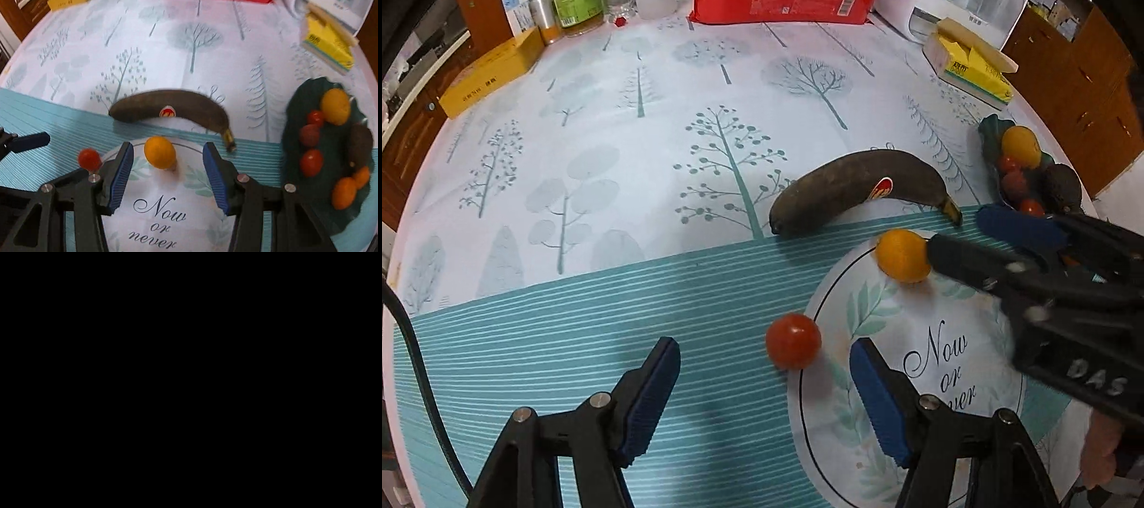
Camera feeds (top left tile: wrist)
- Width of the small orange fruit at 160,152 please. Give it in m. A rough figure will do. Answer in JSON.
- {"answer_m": 0.03}
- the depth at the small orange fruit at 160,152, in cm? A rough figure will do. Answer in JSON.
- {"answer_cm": 16}
